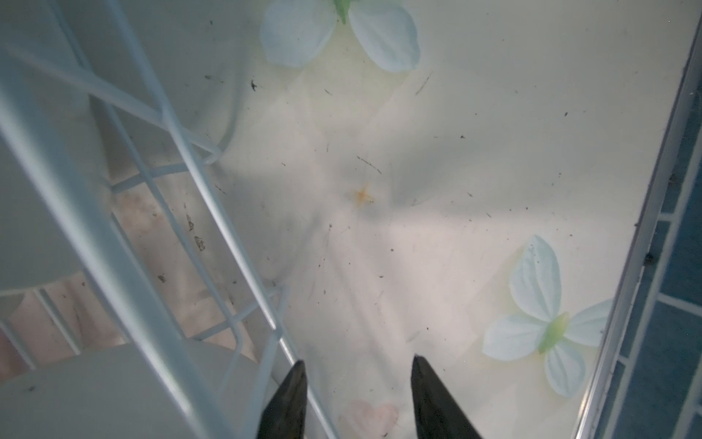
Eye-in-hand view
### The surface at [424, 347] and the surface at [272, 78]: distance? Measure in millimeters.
Straight line: 183 mm.

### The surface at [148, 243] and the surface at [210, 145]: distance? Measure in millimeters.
Straight line: 67 mm.

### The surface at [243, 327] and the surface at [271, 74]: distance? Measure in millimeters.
Straight line: 145 mm.

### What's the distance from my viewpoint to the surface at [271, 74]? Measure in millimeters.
It's about 138 mm away.

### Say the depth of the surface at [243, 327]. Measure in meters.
Its depth is about 0.16 m.

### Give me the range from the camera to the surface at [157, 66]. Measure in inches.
Close to 5 in.

